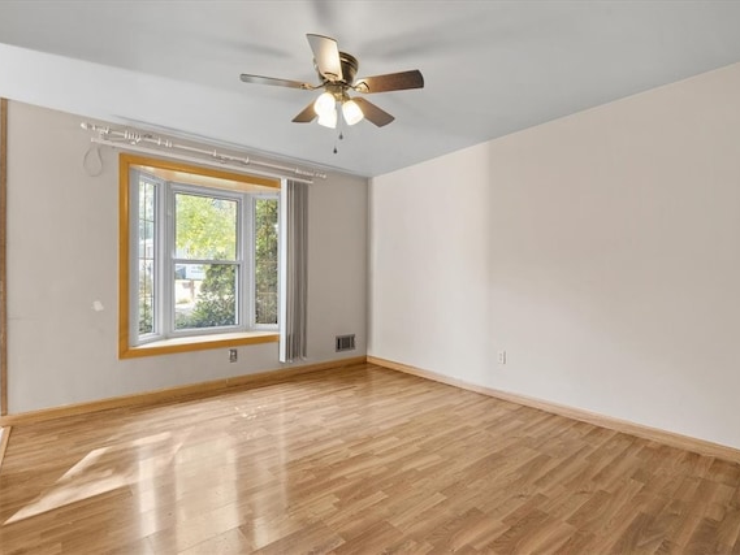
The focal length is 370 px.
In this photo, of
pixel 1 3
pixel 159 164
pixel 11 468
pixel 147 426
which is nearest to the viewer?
pixel 1 3

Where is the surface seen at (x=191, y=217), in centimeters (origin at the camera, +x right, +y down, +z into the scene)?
(-202, -68, 429)

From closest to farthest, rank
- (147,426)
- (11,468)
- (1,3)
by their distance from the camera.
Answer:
(1,3), (11,468), (147,426)

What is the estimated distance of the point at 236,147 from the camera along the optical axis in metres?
4.02

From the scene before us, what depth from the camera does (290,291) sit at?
4.40 metres

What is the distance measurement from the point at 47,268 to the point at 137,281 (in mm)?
669

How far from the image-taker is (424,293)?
14.7 ft

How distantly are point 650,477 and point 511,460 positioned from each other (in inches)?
30.7

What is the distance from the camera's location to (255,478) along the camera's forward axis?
2183 mm

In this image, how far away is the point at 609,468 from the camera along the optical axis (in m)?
2.26

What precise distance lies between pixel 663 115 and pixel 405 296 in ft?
9.99

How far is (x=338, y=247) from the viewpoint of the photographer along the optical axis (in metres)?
4.94

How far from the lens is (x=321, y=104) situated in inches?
87.5

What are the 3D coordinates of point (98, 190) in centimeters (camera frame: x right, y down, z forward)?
(-239, -77, 336)

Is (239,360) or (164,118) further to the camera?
(239,360)

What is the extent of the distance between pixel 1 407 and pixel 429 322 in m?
3.86

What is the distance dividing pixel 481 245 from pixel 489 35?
6.88 feet

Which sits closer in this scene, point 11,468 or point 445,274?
point 11,468

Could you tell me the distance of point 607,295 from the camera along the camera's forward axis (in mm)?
2900

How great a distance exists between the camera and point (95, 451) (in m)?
2.54

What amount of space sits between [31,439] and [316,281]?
288cm

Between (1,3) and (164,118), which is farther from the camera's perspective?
(164,118)

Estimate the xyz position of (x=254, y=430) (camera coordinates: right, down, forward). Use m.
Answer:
(-0.88, 1.17, 2.87)
